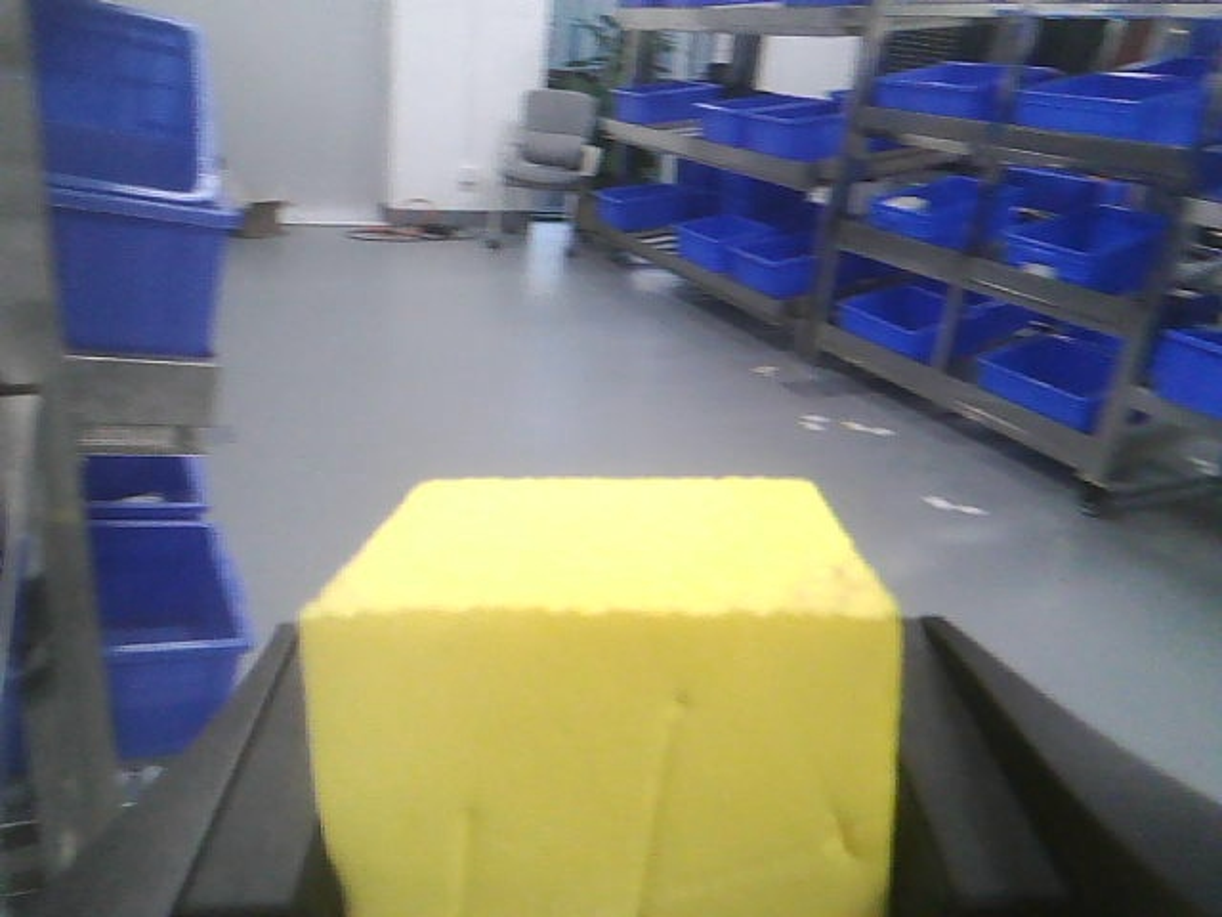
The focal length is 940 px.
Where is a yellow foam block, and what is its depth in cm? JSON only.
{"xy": [602, 717], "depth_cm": 7.7}
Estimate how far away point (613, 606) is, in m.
0.075
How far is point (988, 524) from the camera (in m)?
2.606
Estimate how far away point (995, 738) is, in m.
0.088
